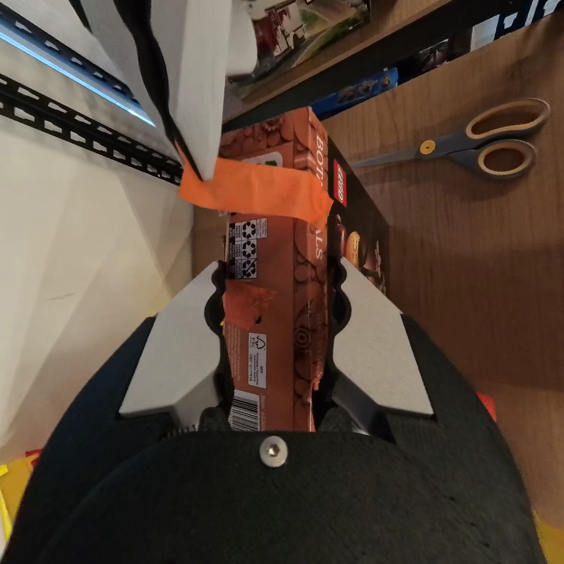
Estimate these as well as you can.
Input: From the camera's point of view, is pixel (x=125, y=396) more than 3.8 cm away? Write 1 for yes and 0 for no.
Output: 1
